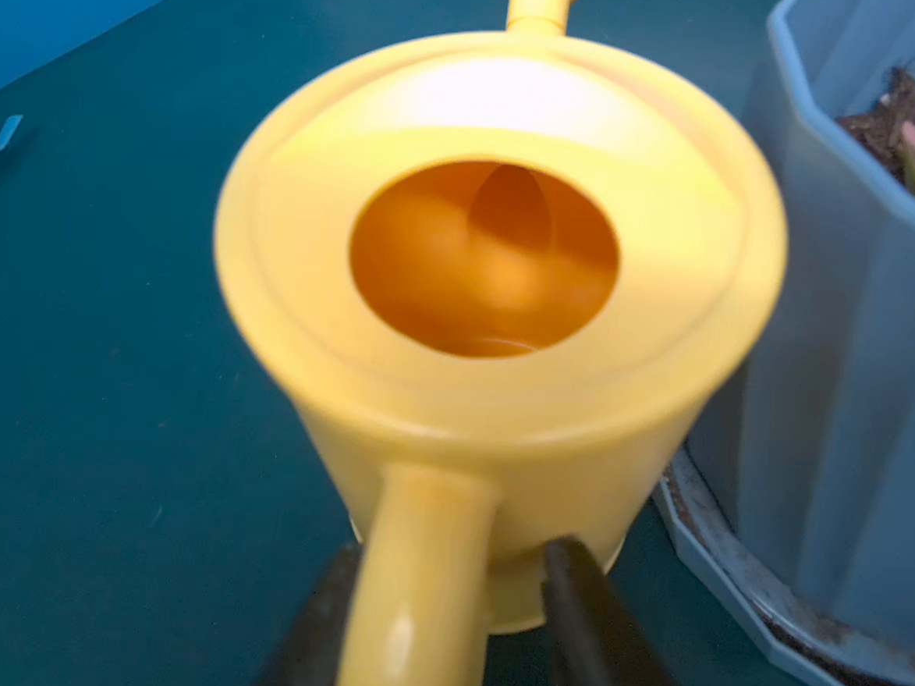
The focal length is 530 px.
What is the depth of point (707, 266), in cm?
8.5
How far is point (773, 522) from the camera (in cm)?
14.8
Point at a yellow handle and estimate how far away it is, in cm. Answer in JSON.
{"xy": [416, 626], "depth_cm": 6.4}
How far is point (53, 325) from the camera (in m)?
0.239
